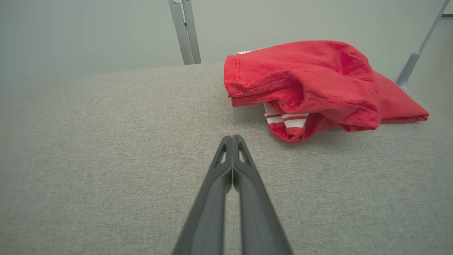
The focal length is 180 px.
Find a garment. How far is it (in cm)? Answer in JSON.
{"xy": [318, 85], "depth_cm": 15.8}
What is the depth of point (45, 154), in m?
0.217
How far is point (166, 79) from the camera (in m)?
0.349
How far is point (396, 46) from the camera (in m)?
0.703
